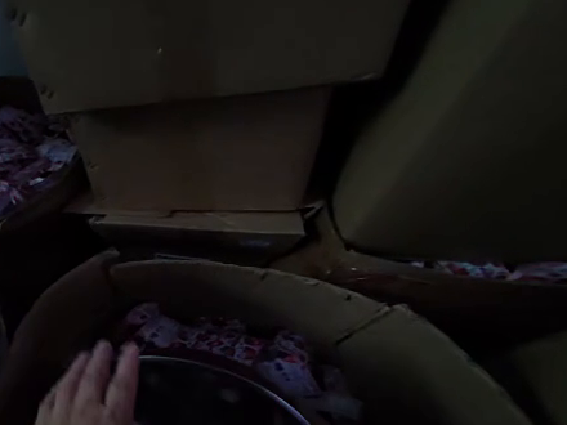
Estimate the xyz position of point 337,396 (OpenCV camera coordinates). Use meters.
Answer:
(0.097, 0.358, 0.628)

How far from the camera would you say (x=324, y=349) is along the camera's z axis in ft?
2.22

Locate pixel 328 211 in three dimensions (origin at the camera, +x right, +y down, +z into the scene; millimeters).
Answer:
(59, 2, 674)

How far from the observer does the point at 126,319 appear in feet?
1.94

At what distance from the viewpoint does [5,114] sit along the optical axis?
91.1 cm

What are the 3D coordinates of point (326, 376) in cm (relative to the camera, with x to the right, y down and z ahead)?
(8.3, 32.9, 65.5)

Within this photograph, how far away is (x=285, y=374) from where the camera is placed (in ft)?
1.94

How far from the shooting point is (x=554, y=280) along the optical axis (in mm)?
635

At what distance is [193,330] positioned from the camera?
65.9 cm

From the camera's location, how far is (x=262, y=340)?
64.9 centimetres

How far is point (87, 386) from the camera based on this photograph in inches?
9.13

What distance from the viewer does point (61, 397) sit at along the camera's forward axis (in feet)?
0.74

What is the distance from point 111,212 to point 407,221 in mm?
422
